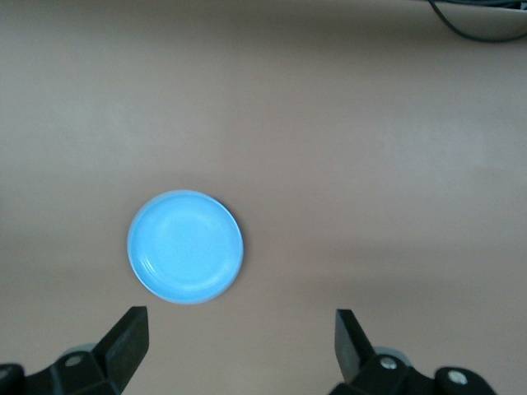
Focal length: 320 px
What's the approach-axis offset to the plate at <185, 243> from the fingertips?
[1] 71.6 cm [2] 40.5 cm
2
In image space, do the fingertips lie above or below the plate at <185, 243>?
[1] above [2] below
2
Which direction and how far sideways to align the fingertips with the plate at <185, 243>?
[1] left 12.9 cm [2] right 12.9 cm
1
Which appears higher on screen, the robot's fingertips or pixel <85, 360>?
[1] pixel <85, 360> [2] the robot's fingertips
2
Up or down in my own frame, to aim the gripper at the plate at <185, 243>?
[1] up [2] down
2
